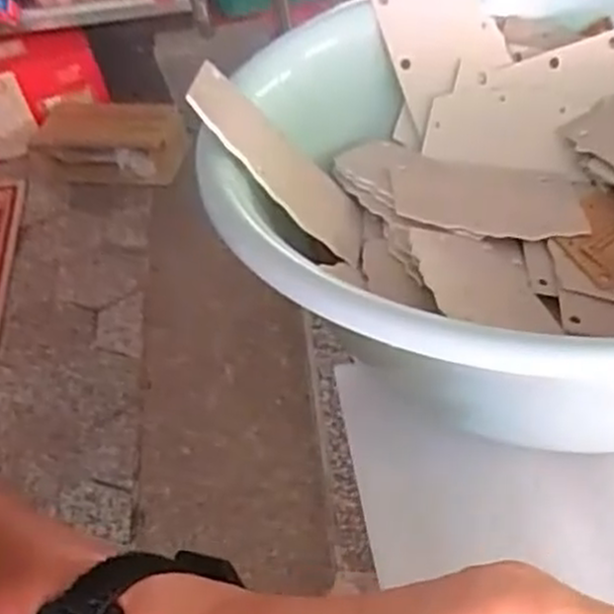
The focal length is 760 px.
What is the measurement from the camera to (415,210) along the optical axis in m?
0.344

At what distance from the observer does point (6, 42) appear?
6.711 feet

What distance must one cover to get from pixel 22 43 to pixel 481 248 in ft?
6.228

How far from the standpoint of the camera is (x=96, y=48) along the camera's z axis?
2.062 metres

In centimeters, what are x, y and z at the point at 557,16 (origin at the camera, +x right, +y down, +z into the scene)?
(13.6, -15.0, 42.9)

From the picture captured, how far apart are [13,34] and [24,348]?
30.58 inches

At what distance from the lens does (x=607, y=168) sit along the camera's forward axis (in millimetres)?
354

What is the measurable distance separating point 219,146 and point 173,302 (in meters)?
1.417

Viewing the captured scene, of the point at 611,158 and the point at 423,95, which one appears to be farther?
the point at 423,95

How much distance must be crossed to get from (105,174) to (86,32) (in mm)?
302

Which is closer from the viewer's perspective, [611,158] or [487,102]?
[611,158]

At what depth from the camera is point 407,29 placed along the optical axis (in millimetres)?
419

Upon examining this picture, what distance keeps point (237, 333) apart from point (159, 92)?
775mm

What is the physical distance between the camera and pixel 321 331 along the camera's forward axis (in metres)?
1.491

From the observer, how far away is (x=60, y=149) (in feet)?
6.623

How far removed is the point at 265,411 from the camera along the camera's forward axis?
1402 mm

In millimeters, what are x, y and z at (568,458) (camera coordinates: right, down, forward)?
(100, 57, 278)

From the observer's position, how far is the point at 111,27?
200.2 centimetres

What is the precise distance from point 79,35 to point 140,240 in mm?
522

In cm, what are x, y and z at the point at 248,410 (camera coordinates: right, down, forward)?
(-9.6, 19.3, 141.7)
